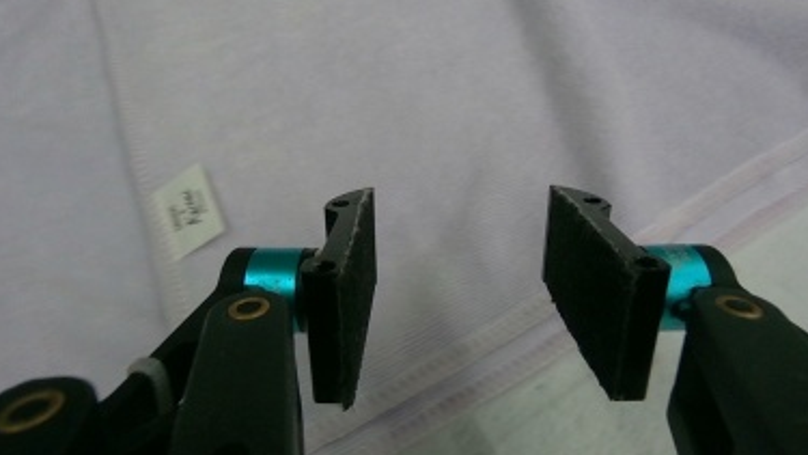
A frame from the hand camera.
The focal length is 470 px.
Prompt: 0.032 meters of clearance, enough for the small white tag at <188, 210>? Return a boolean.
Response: True

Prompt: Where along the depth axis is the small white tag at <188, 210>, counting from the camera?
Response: Maybe 0.156 meters.

